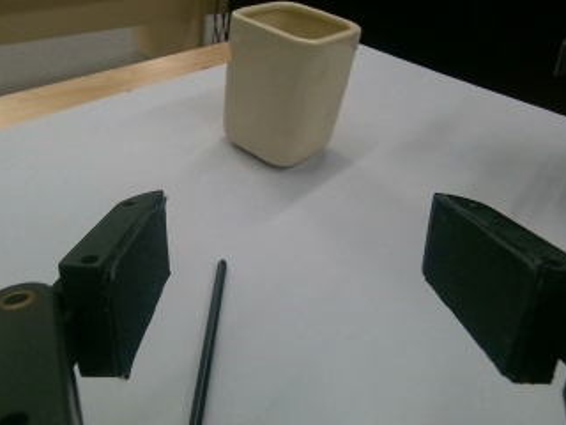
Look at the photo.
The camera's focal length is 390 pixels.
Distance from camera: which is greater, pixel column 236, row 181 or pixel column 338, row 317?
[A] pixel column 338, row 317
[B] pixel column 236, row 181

B

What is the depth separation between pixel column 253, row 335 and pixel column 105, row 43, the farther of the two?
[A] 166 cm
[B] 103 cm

A

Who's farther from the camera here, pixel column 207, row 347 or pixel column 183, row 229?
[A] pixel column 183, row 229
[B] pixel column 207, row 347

A

